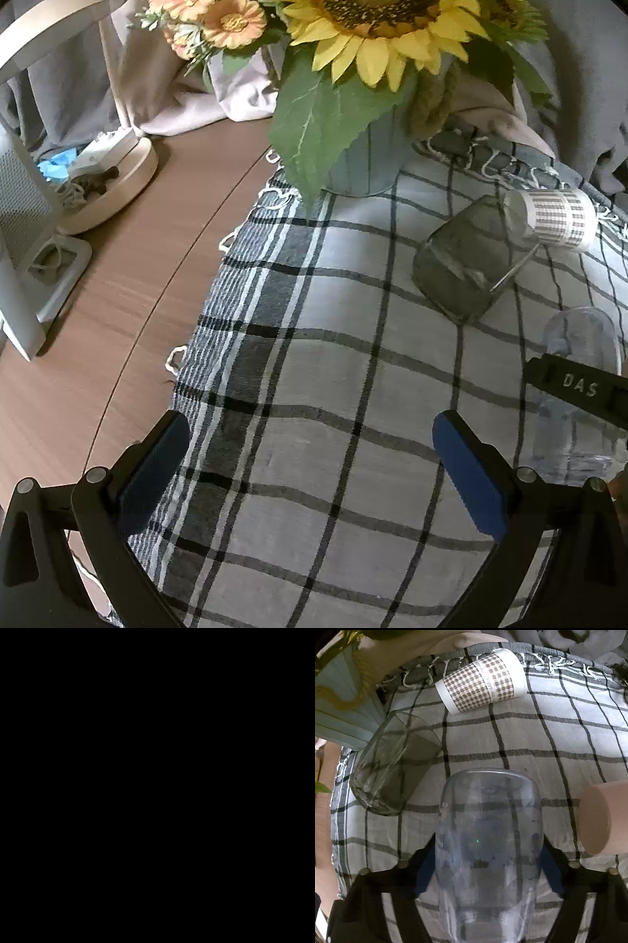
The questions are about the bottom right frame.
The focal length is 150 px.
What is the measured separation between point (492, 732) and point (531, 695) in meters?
0.09

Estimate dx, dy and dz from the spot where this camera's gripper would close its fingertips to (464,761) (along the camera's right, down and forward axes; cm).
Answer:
(-2.3, -7.1, 3.0)

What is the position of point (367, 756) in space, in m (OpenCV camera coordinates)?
(-0.104, -0.031, 0.120)

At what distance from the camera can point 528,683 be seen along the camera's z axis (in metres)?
0.18

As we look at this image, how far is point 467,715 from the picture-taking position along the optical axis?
0.17 metres

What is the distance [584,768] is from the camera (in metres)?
0.13

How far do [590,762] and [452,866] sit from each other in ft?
0.57

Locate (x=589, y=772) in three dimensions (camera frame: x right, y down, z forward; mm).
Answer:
(129, -18, 126)

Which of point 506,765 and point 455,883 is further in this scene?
point 506,765

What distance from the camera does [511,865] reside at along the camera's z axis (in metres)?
0.07

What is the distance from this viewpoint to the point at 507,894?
0.06 meters

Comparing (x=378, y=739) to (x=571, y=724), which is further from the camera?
(x=571, y=724)

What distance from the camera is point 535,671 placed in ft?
0.60

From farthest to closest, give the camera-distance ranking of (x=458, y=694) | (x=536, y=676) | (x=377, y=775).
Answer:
(x=536, y=676)
(x=458, y=694)
(x=377, y=775)

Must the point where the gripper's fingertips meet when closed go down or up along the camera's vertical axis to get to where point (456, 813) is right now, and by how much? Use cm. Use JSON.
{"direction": "up", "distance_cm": 2.9}

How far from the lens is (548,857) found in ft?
0.25

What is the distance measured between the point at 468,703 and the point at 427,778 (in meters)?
0.10

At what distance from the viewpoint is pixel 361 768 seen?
4.69 inches

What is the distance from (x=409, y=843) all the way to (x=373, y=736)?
11.8 cm

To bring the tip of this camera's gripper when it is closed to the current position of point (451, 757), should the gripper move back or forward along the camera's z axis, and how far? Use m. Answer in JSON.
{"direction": "forward", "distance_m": 0.034}

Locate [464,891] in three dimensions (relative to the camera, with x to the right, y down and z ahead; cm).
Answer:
(-0.6, 5.7, 6.7)

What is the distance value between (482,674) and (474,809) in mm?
139

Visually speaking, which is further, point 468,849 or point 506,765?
point 506,765

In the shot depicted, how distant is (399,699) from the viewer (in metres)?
0.22

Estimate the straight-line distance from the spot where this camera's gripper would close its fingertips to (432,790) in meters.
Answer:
0.07

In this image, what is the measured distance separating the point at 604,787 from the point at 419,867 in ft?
0.45

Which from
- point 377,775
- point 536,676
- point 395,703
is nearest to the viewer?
point 377,775
